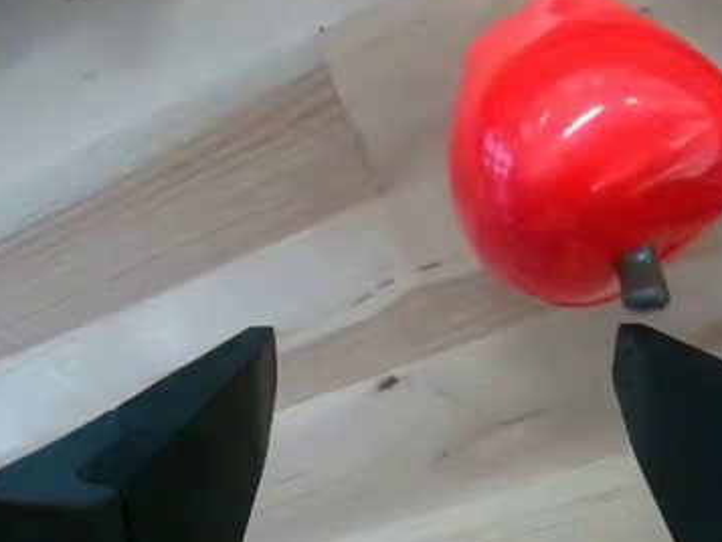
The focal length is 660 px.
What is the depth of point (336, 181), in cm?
17.2
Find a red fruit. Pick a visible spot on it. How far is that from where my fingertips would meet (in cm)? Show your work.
Where the fingertips would meet: pixel (454, 355), depth ≈ 10.9 cm
Red fruit: pixel (601, 168), depth ≈ 11.0 cm
Ahead = object depth - fingertip depth = 11.0 - 10.9 = 0.1 cm
Right of the fingertips ≈ 2.5 cm
Down from the fingertips ≈ -3.1 cm
Distance = √(ahead² + right² + down²) = √(0.1² + 2.5² + (-3.1)²) = 4.0 cm
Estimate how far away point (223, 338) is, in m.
0.187
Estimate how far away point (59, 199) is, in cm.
18.6
